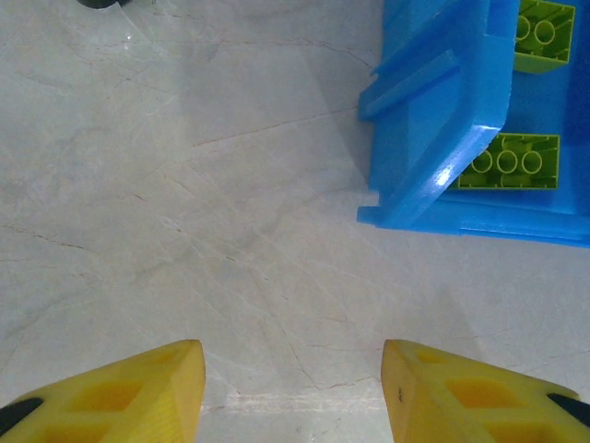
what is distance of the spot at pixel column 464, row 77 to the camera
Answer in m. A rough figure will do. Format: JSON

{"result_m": 0.11}

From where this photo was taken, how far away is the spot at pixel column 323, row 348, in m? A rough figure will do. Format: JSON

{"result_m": 0.22}

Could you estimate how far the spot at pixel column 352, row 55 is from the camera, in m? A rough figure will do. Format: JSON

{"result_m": 0.21}

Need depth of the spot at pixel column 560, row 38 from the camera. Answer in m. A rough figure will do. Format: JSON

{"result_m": 0.20}

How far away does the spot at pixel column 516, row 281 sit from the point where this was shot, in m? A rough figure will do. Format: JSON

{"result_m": 0.24}

